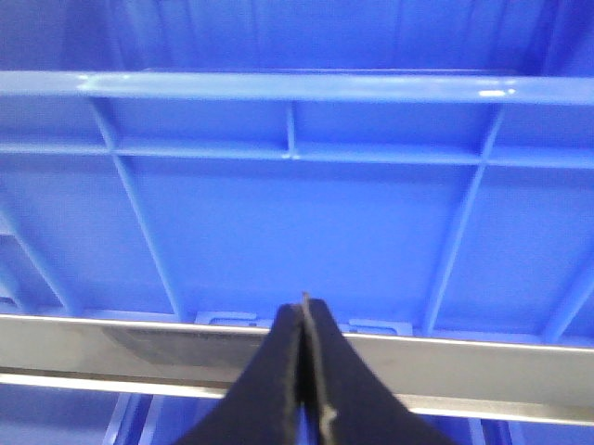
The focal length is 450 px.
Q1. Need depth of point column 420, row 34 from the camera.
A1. The camera is 46.3 centimeters from point column 420, row 34.

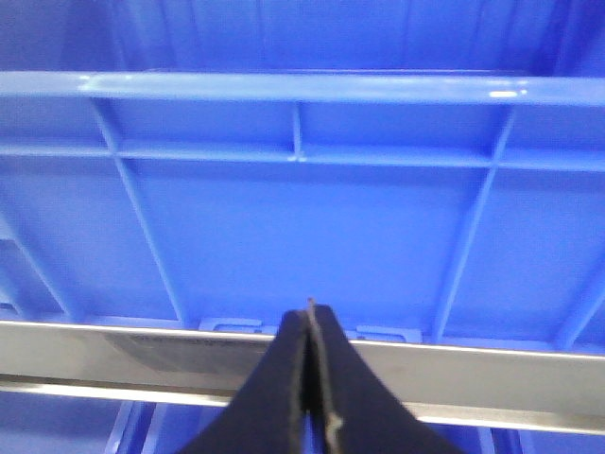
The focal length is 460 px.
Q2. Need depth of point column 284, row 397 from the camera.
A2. The camera is 7.6 centimeters from point column 284, row 397.

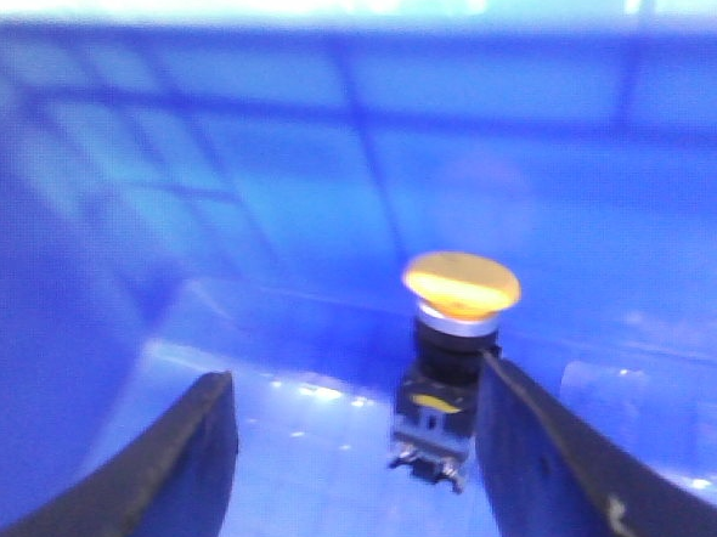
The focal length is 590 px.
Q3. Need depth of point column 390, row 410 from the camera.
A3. The camera is 25.7 centimeters from point column 390, row 410.

